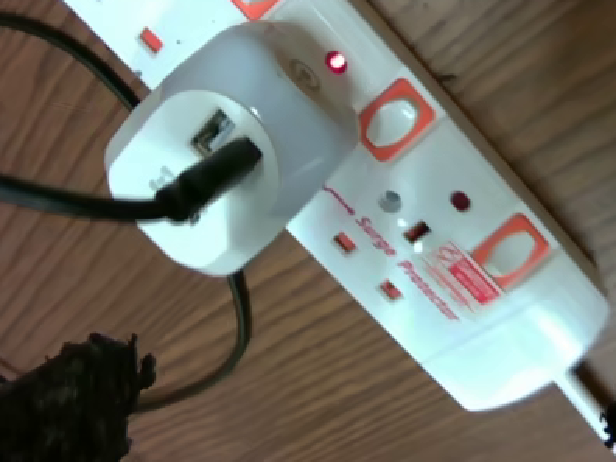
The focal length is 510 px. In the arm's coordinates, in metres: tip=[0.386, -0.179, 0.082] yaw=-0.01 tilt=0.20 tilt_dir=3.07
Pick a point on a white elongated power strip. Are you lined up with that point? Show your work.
White elongated power strip: pixel (431, 234)
Spot straight below the gripper: (427, 209)
Gap right in the picture ≈ 0.002 m
Gap up in the picture ≈ -0.009 m
Picture right, in the arm's axes = (cos(yaw), sin(yaw)) = (cos(-0.01), sin(-0.01)) = (1.000, -0.010)
Picture up, in the arm's axes = (-sin(yaw), cos(yaw)) = (0.010, 1.000)
Move = gap right × picture right + gap up × picture up = 0.002 × (1.000, -0.010) + (-0.009) × (0.010, 1.000) = (0.002, -0.009) m
Goal = tip + move = (0.386, -0.179) + (0.002, -0.009) = (0.388, -0.188) m
Distance to move = √(0.002² + (-0.009)²) = 0.009 m
Lined up (within 0.02 m)? 0.009 < 0.02, so yes
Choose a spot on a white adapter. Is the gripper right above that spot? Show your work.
White adapter: pixel (252, 87)
Spot straight below the gripper: (427, 209)
Gap right in the picture ≈ -0.036 m
Gap up in the picture ≈ 0.043 m
Picture right, in the arm's axes = (cos(yaw), sin(yaw)) = (cos(-0.01), sin(-0.01)) = (1.000, -0.010)
Picture up, in the arm's axes = (-sin(yaw), cos(yaw)) = (0.010, 1.000)
Move = gap right × picture right + gap up × picture up = -0.036 × (1.000, -0.010) + 0.043 × (0.010, 1.000) = (-0.036, 0.043) m
Goal = tip + move = (0.386, -0.179) + (-0.036, 0.043) = (0.350, -0.136) m
Distance to move = √((-0.036)² + 0.043²) = 0.056 m
Lined up (within 0.02 m)? 0.056 ≥ 0.02, so no
